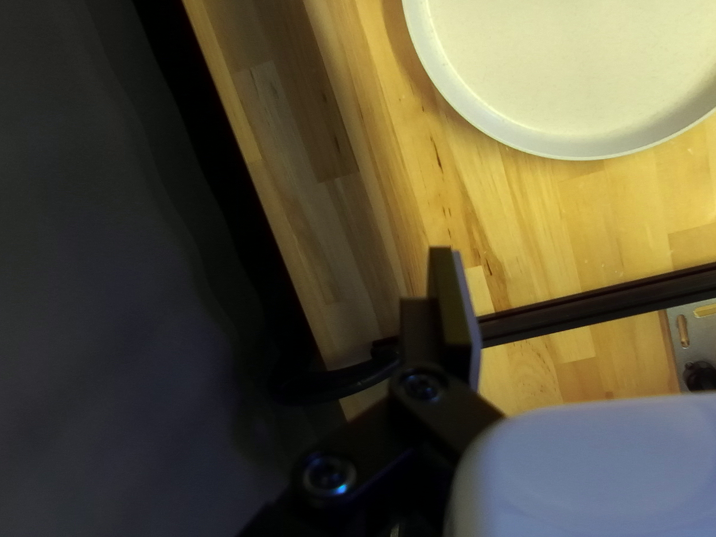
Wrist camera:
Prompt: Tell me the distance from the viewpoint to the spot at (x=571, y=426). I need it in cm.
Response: approx. 7.4 centimetres

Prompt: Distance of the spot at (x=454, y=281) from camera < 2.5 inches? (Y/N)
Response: N

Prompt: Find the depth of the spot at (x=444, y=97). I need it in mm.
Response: approx. 422 millimetres

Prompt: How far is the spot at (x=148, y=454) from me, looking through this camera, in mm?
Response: approx. 452 millimetres

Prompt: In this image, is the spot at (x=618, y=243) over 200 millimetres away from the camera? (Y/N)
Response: Y

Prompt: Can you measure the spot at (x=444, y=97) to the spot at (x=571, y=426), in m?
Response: approx. 0.375 metres

